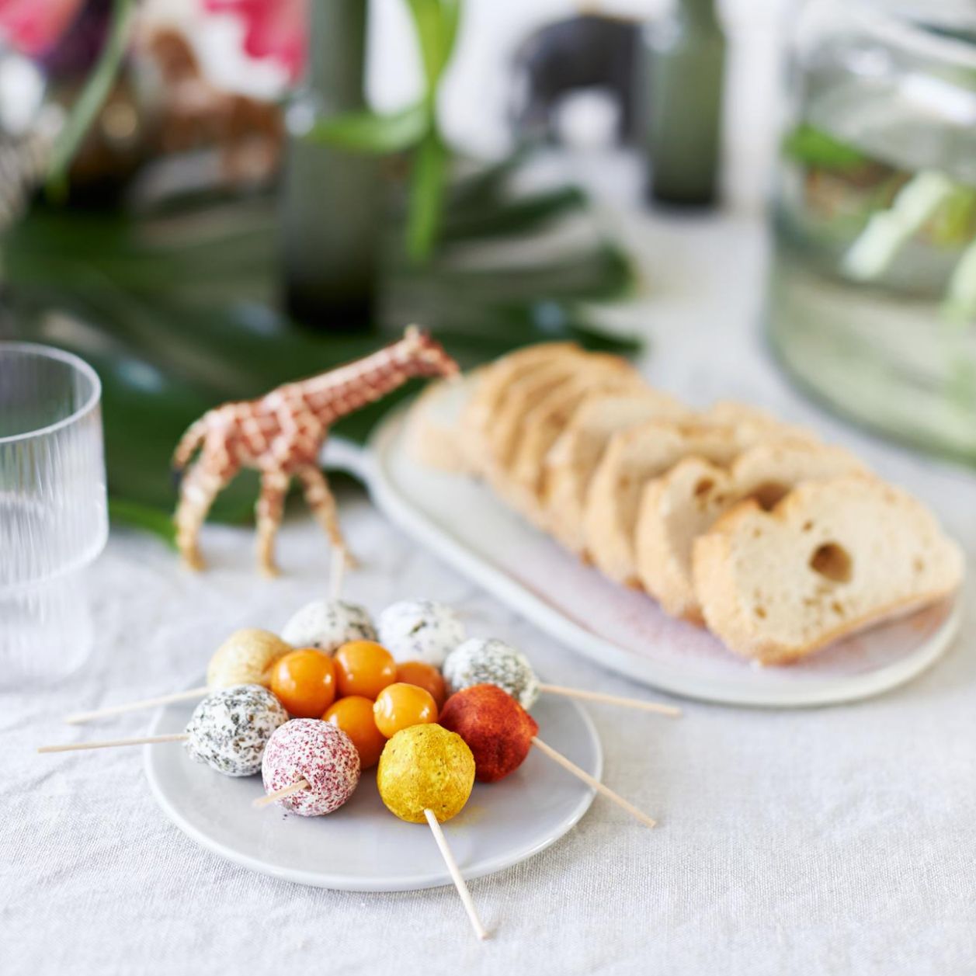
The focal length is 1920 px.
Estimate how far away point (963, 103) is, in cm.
79.0
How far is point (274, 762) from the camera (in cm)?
60.0
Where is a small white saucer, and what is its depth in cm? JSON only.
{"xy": [371, 824], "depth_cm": 60.7}
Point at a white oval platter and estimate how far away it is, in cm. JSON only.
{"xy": [622, 608], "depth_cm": 72.3}
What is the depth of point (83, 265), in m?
0.947
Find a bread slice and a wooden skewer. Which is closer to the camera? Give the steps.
Bread slice: at (821, 567), depth ≈ 71.8 cm
Wooden skewer: at (111, 744), depth ≈ 62.2 cm
Compare the depths: 62.2 < 71.8
Closer: wooden skewer
